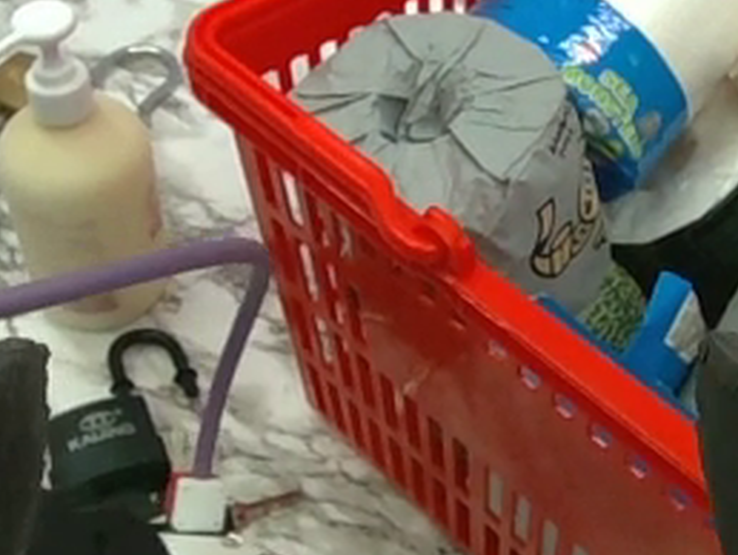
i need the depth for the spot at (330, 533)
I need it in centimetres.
55.4 centimetres

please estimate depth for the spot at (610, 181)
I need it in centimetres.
47.2 centimetres

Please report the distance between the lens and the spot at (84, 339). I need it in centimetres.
63.2 centimetres

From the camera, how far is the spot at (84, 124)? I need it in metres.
0.555 metres

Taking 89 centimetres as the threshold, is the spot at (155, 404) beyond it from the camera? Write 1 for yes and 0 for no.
0

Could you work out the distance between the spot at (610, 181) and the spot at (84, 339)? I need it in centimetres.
31.4 centimetres

